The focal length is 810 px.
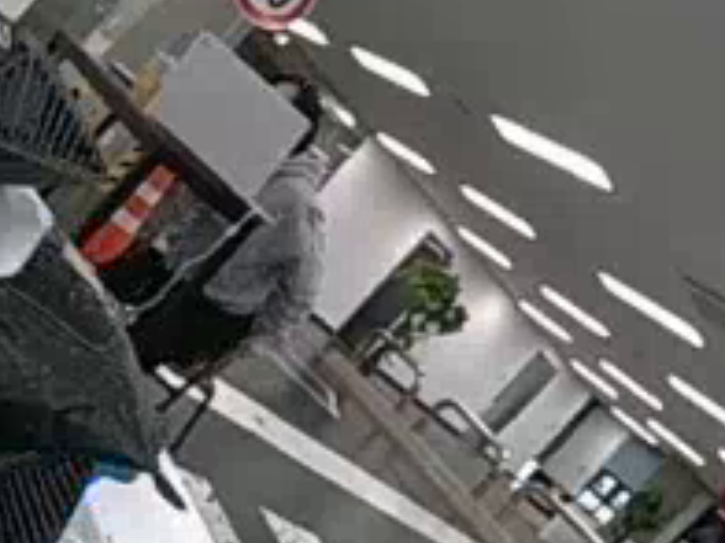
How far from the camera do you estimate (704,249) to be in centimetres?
514.2

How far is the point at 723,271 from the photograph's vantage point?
516.4cm

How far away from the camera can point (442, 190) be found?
319.47 inches

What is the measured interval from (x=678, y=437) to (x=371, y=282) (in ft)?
11.046

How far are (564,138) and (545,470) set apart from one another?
381.6 centimetres

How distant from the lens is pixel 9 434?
181 millimetres

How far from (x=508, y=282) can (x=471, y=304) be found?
450mm

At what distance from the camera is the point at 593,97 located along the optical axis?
461.6 cm

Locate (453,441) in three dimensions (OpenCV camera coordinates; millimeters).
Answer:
(873, 1649, 7702)

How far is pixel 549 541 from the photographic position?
743.0 cm

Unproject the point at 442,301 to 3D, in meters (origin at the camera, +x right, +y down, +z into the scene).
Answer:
(0.768, 0.293, 7.787)

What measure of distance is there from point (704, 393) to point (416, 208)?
3.218 m

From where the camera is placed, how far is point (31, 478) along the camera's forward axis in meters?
0.177

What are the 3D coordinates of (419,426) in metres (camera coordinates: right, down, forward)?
(0.544, 1.486, 7.610)

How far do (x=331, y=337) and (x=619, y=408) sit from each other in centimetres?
300.3

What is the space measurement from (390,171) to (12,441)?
7940 millimetres

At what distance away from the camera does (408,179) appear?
807.2 centimetres

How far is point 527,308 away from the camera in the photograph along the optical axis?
816.0cm
